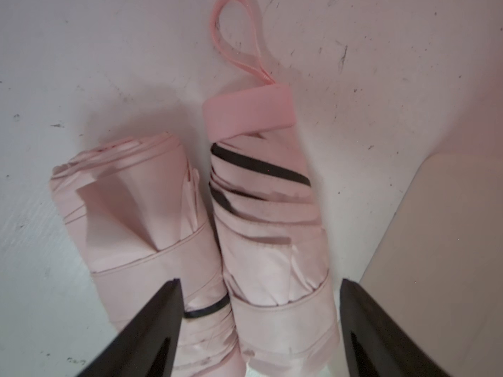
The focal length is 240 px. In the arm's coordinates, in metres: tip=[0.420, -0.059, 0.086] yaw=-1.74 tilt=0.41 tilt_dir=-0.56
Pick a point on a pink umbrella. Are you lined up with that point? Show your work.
Pink umbrella: at (266, 209)
Spot straight below the gripper: (249, 256)
Offset right in the picture ≈ 0.009 m
Offset up in the picture ≈ 0.024 m
Picture right, in the arm's axes = (cos(yaw), sin(yaw)) = (cos(-1.74), sin(-1.74)) = (-0.168, -0.986)
Picture up, in the arm's axes = (-sin(yaw), cos(yaw)) = (0.986, -0.168)
Move = offset right × picture right + offset up × picture up = 0.009 × (-0.168, -0.986) + 0.024 × (0.986, -0.168) = (0.022, -0.013) m
Goal = tip + move = (0.420, -0.059) + (0.022, -0.013) = (0.442, -0.072) m
Distance to move = √(0.022² + (-0.013)²) = 0.026 m
Lined up (within 0.02 m)? 0.026 ≥ 0.02, so no
